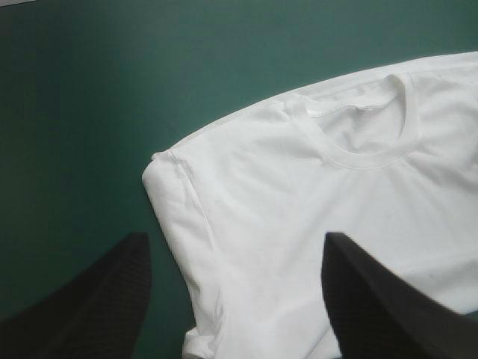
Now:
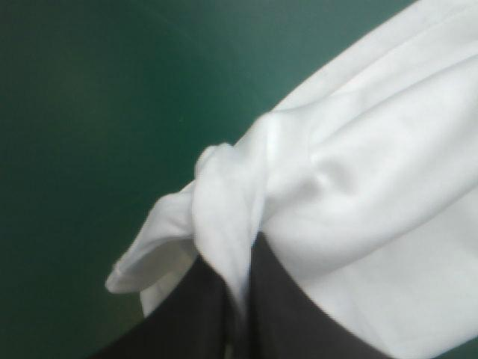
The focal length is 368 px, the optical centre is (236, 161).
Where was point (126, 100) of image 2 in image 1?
[136, 142]
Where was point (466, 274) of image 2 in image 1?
[259, 213]
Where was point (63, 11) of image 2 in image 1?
[113, 106]
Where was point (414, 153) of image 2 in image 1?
[244, 169]
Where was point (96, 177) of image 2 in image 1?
[118, 170]
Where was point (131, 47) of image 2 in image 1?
[141, 123]
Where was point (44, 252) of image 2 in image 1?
[88, 198]
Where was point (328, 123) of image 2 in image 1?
[217, 158]
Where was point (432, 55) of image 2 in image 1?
[254, 141]
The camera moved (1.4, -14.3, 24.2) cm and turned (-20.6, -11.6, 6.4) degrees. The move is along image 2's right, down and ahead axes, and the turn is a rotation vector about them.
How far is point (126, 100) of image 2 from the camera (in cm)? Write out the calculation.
In image 1: (136, 142)
Lens distortion: small
Corrected for the turn = (136, 142) rotated by (20.6, 11.6, -6.4) degrees = (199, 12)
Shift in y = 12 - 100 = -88 px
Pixels from centre = 12 - 161 = -149 px
Depth = (focal length * move down - pixels from centre * move ahead) / shift = (368 * (-14.3) - (-149) * 24.2) / (-88) = (-5262.4 - (-3605.8)) / (-88) = -1656.6 / (-88) = 18.8 cm
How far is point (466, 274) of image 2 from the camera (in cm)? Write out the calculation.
In image 1: (259, 213)
Lens distortion: small
Corrected for the turn = (259, 213) rotated by (20.6, 11.6, -6.4) degrees = (336, 71)
Shift in y = 71 - 274 = -203 px
Pixels from centre = 71 - 161 = -90 px
Depth = (focal length * move down - pixels from centre * move ahead) / shift = (368 * (-14.3) - (-90) * 24.2) / (-203) = (-5262.4 - (-2178)) / (-203) = -3084.4 / (-203) = 15.2 cm
